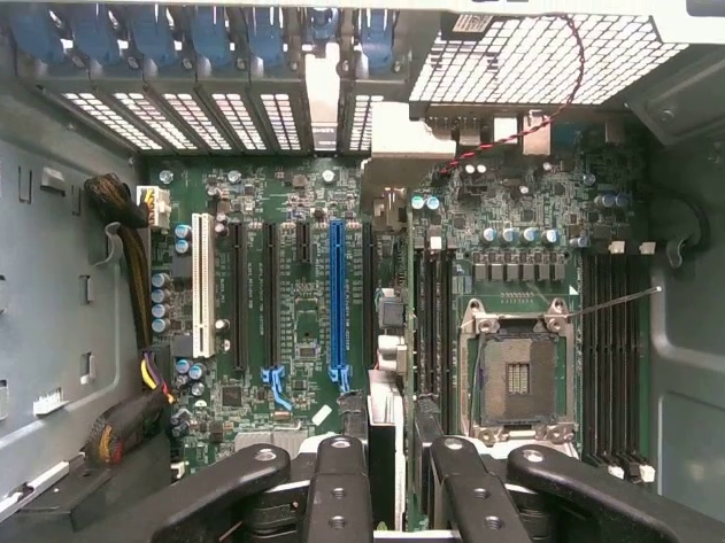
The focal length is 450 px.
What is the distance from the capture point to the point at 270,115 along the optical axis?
21.5 cm

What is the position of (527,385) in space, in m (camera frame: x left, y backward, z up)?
(-0.107, -0.290, -0.074)

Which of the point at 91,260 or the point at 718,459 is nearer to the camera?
the point at 91,260

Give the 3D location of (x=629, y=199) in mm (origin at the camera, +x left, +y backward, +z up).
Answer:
(-177, -299, 48)

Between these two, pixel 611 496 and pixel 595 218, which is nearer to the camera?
pixel 611 496

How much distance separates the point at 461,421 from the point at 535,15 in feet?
0.747

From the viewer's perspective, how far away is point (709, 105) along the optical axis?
0.693 feet

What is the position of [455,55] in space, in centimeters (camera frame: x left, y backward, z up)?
(-4.1, -20.2, 9.6)

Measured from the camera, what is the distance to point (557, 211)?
296mm

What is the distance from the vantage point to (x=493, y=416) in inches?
11.30

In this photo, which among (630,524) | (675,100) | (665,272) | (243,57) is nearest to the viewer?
(630,524)

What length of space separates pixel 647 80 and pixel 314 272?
0.207 metres

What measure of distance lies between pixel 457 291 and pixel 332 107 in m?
0.141

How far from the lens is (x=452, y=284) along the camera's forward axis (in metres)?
0.289

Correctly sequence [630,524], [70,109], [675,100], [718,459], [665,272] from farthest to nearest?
[665,272], [718,459], [675,100], [70,109], [630,524]

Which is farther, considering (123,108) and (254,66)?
(123,108)

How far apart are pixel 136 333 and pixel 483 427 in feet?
0.731

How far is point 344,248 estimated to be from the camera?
0.929 feet

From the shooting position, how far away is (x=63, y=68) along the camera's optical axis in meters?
0.172

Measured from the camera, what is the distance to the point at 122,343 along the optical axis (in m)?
0.255

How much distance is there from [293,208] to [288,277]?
4.3 cm

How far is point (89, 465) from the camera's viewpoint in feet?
0.672

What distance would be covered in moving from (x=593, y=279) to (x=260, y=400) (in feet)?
0.749
